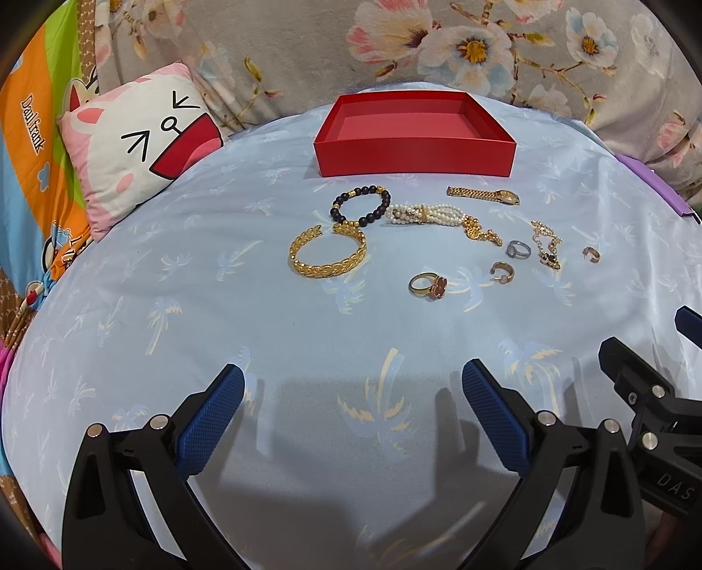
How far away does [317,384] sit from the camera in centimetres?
13.5

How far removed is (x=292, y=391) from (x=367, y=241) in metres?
0.13

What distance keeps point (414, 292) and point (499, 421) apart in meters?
0.11

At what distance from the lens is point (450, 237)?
8.07 inches

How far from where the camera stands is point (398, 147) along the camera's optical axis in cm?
27.0

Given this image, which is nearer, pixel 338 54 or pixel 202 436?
pixel 202 436

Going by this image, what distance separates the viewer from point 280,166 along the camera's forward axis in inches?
14.52

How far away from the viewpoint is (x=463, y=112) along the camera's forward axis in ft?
1.32

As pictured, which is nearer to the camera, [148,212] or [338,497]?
[338,497]

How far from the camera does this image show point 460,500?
84 millimetres

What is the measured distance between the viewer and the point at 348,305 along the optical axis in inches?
6.67

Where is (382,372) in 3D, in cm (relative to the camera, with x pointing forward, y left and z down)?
(13.6, -1.7, 4.6)

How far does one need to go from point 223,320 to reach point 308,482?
0.399 feet

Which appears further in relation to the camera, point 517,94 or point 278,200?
point 517,94

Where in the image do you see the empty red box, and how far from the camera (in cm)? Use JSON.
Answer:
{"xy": [415, 160], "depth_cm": 28.1}

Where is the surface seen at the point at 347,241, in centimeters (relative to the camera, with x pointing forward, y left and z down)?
(21.6, 0.3, -3.5)

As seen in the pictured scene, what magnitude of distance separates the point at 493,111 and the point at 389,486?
591 mm

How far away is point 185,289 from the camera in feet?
0.66
